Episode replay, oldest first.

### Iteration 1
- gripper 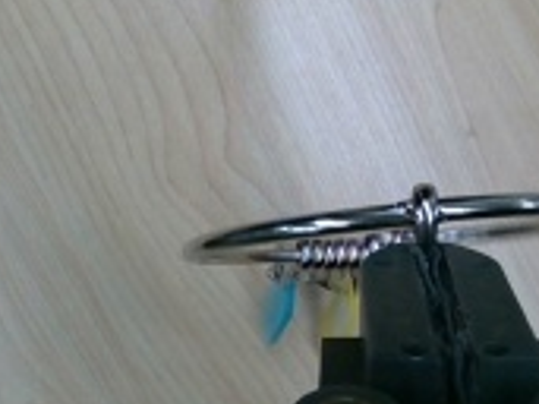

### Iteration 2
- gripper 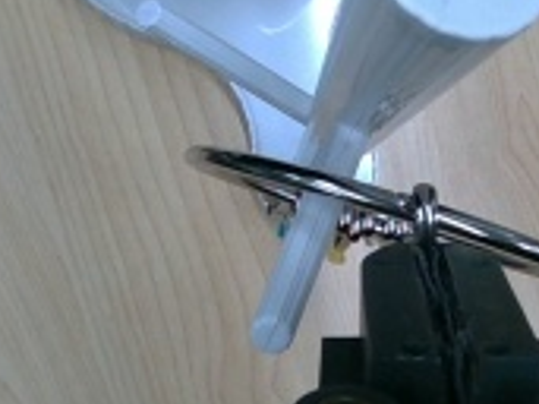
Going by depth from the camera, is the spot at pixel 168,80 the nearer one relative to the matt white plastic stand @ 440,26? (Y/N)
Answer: N
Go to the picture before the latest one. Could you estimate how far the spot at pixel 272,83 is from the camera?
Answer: The camera is 0.292 m from the spot at pixel 272,83.
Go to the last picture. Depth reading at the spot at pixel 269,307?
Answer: The depth is 0.092 m.
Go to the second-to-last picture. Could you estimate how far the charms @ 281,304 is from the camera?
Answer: It's about 0.282 m away.
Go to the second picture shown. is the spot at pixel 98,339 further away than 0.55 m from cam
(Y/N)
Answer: N
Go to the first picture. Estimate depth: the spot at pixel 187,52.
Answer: 0.295 m, roughly.
